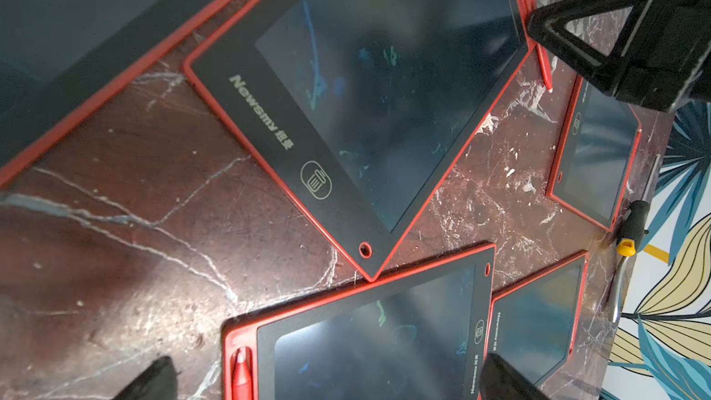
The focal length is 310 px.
Distance of the large tablet at (354, 76) from the gripper fingertips in m? Leave out the unit.
0.122
How much distance separates the camera from the stylus at (241, 386) in m? Leave out the unit.
0.146
gripper to the stylus at (241, 386): go left or go right?
left
